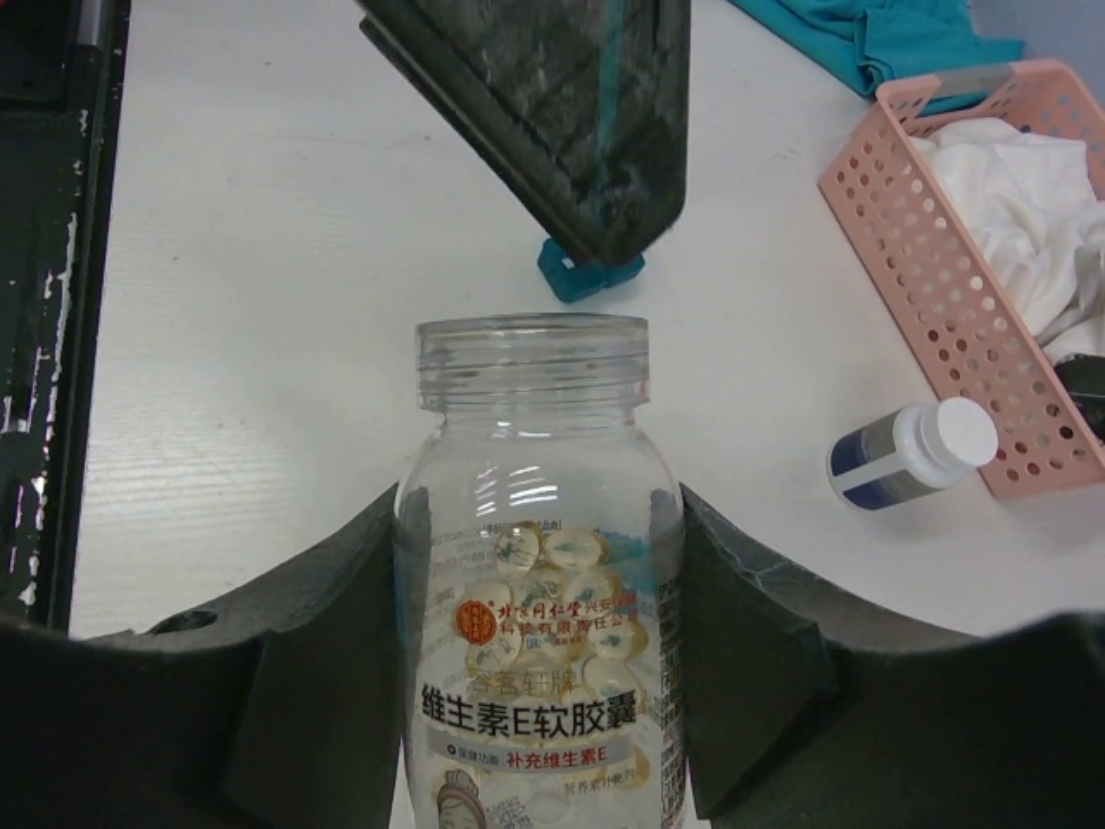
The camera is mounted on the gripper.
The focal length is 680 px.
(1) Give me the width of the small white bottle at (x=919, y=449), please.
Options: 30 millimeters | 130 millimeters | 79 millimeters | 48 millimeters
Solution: 48 millimeters
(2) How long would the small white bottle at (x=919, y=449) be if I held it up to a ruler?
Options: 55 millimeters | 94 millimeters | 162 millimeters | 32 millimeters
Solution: 94 millimeters
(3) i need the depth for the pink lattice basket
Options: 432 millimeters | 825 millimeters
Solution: 432 millimeters
